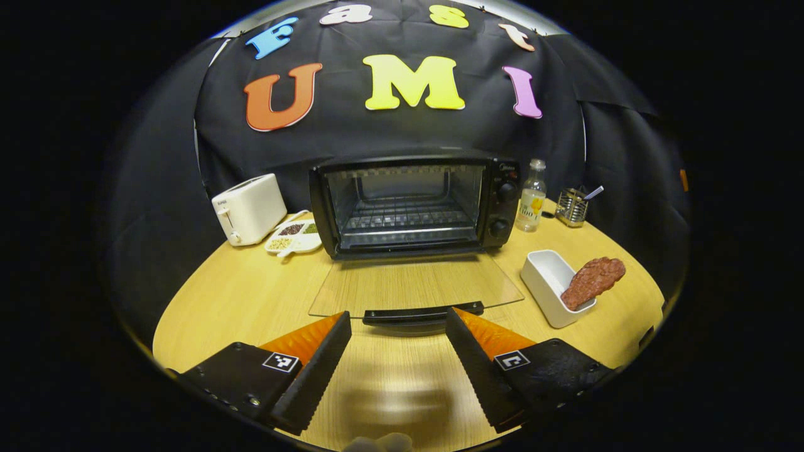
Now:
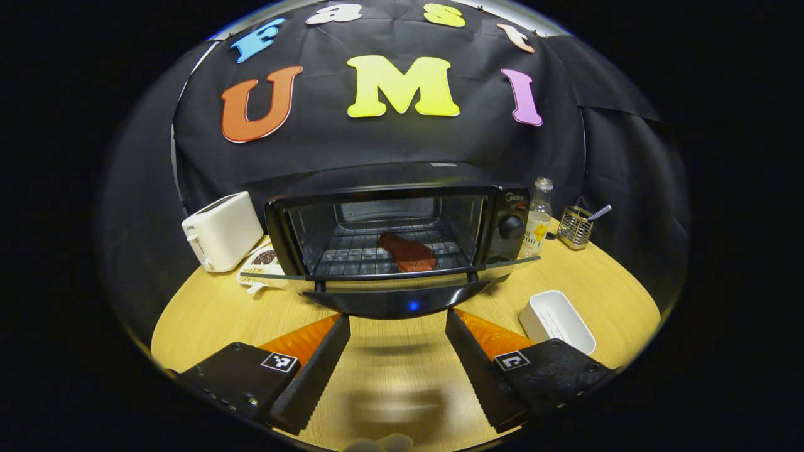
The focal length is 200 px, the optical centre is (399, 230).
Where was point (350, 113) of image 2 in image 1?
[368, 106]
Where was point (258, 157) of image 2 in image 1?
[282, 144]
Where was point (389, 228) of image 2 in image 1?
[404, 204]
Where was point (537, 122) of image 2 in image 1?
[537, 114]
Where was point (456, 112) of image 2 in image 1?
[462, 105]
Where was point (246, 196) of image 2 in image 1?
[273, 178]
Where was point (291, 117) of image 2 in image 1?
[314, 108]
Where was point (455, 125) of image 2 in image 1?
[462, 117]
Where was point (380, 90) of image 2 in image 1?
[394, 86]
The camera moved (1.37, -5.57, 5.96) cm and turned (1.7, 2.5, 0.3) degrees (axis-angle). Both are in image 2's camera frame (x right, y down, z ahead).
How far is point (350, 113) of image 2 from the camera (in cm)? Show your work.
In image 1: (368, 106)
Lens distortion: too large to triangulate
Depth by eye ≈ 46.2 cm
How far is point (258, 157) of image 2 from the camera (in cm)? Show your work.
In image 1: (282, 144)
Lens distortion: too large to triangulate
Depth by eye ≈ 45.2 cm
